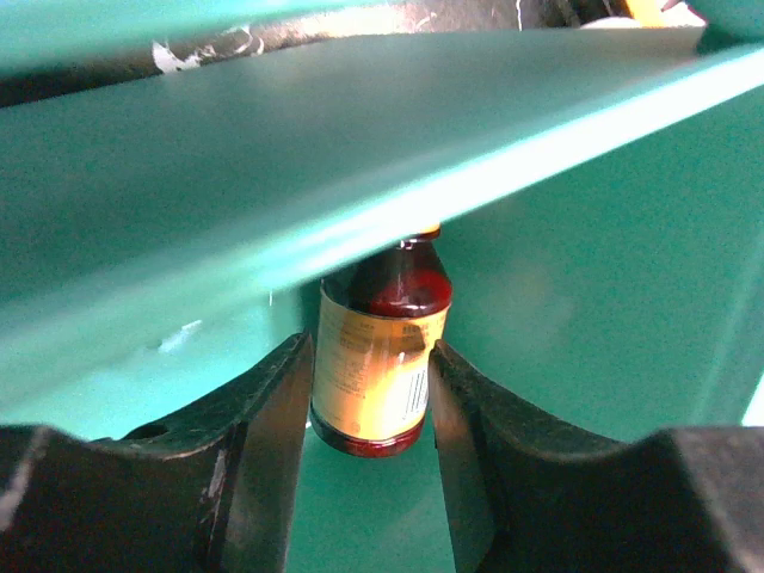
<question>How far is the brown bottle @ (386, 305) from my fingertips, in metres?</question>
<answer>0.015 m</answer>
